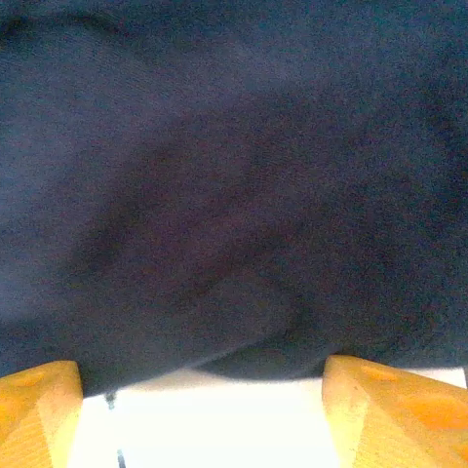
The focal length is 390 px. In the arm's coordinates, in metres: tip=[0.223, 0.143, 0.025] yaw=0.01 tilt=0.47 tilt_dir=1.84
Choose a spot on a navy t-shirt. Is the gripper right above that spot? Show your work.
Navy t-shirt: pixel (173, 195)
Where the gripper would land: (202, 373)
Gap right in the image ≈ -0.007 m
Gap up in the image ≈ 0.045 m
Image right, in the arm's axes = (cos(yaw), sin(yaw)) = (cos(0.01), sin(0.01)) = (1.000, 0.010)
Image up, in the arm's axes = (-sin(yaw), cos(yaw)) = (-0.010, 1.000)
Move = gap right × image right + gap up × image up = -0.007 × (1.000, 0.010) + 0.045 × (-0.010, 1.000) = (-0.007, 0.045) m
New position = tip + move = (0.223, 0.143) + (-0.007, 0.045) = (0.216, 0.188) m
Distance to move = √((-0.007)² + 0.045²) = 0.046 m
Lined up (within 0.02 m)? 0.046 ≥ 0.02, so no
